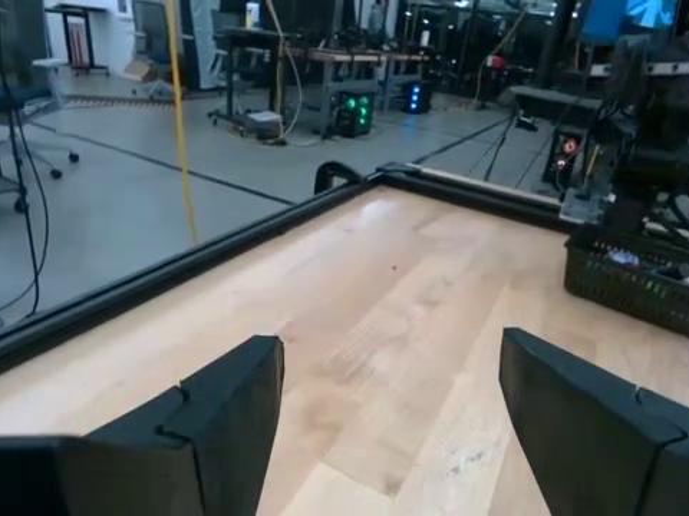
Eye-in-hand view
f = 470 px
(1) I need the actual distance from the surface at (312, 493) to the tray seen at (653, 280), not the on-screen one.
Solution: 37.7 cm.
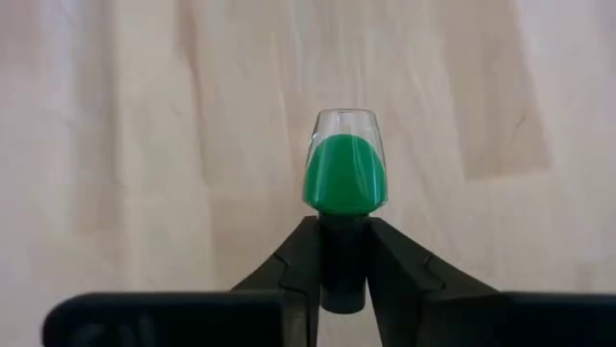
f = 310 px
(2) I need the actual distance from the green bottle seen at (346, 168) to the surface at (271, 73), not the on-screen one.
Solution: 10.7 cm.
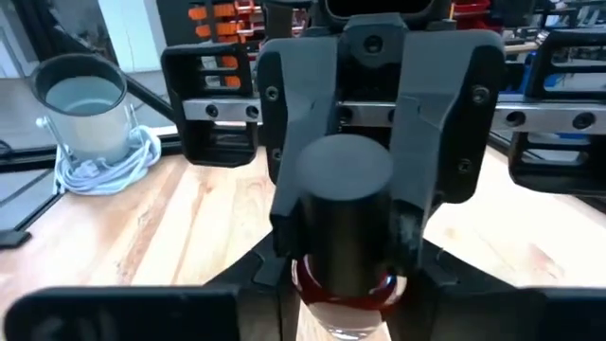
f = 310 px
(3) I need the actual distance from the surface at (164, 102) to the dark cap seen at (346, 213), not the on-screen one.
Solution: 56.8 cm.
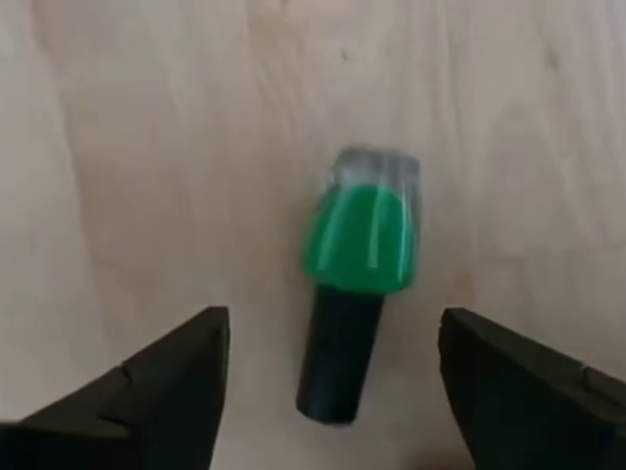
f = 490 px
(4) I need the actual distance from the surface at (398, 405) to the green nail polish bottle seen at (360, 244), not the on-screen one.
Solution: 4.7 cm.
